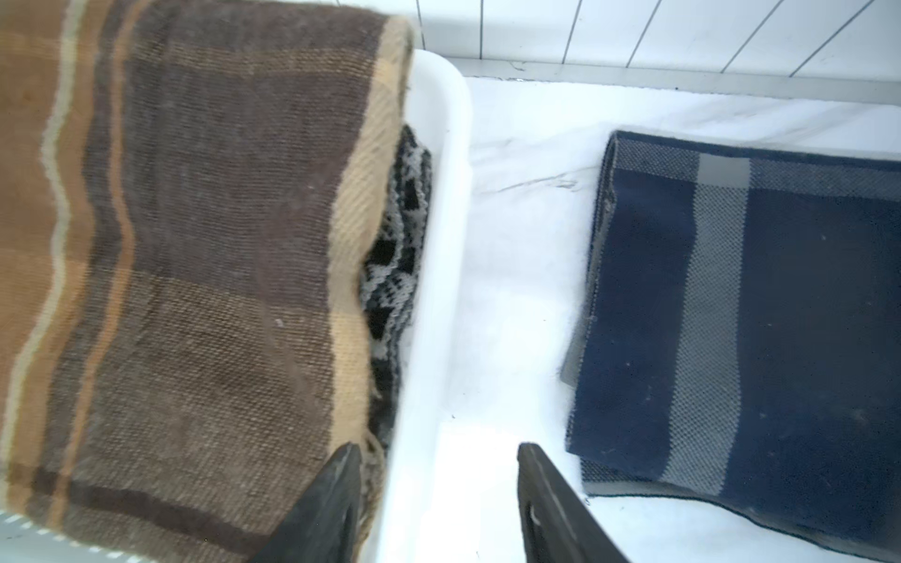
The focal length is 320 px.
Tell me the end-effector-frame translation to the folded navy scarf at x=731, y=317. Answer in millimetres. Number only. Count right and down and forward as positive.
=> (181, 20, 107)
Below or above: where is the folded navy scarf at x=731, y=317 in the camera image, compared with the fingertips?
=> above
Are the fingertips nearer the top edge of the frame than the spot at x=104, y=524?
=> yes
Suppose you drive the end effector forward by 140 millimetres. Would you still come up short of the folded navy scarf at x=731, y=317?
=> no
